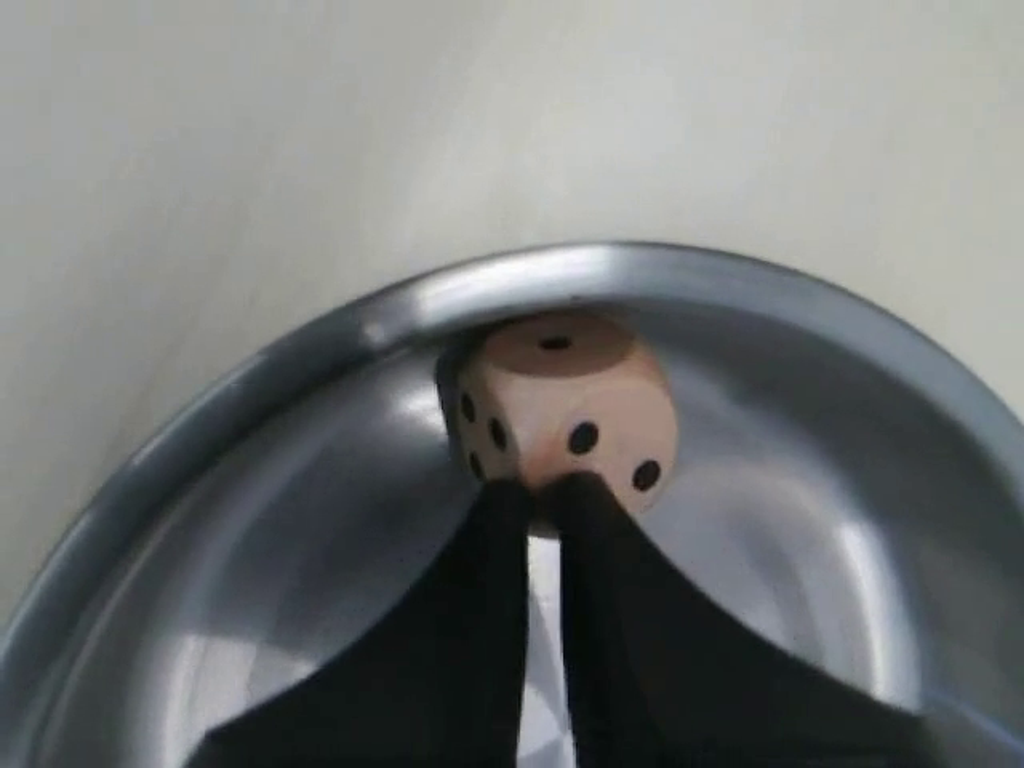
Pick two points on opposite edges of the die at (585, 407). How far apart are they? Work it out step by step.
Physical size ≈ 3.6 cm
Endpoints: (458, 377), (676, 429)
Size in pixels = √((676 - 458)² + (429 - 377)²) = 224 px
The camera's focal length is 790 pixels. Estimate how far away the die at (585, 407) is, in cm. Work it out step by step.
Depth = focal length · physical size / size in pixels = 790 · 3.6 / 224 = 12.7 cm
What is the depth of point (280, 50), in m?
0.14
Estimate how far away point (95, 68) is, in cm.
13.5
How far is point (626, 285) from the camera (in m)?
0.12
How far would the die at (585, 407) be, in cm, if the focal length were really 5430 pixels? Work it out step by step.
Depth = focal length · physical size / size in pixels = 5430 · 3.6 / 224 = 87.3 cm
